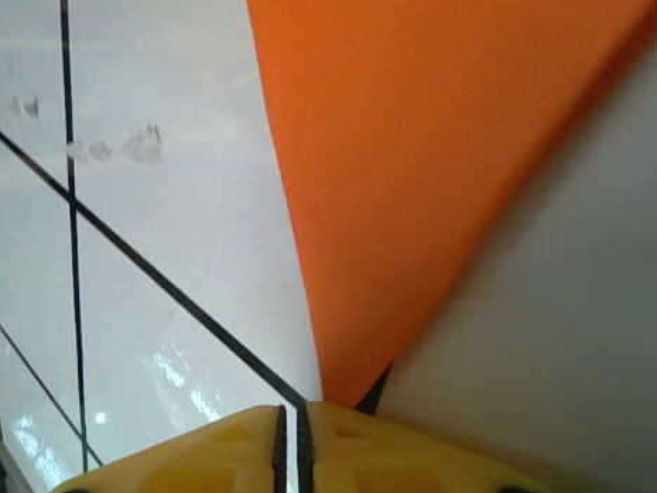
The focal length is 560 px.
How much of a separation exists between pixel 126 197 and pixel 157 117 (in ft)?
0.085

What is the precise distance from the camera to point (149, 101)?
0.357 feet

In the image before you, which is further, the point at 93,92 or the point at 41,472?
the point at 41,472

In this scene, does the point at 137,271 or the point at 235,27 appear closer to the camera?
the point at 235,27

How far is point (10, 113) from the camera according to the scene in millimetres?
160

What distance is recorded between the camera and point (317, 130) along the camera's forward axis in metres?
0.081

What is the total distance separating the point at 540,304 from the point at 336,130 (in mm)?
35

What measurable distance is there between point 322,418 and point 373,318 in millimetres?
16

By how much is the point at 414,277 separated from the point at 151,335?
8.4cm

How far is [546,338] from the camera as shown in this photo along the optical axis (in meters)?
0.068

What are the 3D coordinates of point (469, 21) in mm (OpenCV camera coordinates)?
(16, -25, 63)

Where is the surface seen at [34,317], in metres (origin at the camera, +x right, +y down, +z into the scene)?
(-0.108, 0.026, 0.198)

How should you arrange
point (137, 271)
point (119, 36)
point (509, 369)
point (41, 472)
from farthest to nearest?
point (41, 472) > point (137, 271) > point (119, 36) > point (509, 369)

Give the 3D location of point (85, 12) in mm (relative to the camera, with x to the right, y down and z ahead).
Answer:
(-53, -51, 115)

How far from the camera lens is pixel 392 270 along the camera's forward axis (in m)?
0.079

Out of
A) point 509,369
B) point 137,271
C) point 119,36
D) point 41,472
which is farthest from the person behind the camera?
point 41,472

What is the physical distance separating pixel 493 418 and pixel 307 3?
0.062 metres

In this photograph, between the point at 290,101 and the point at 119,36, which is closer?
the point at 290,101

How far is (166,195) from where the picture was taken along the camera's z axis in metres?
0.115

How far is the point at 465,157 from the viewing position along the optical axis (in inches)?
2.67

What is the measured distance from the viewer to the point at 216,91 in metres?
0.094

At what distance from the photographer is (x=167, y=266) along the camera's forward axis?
0.122 m
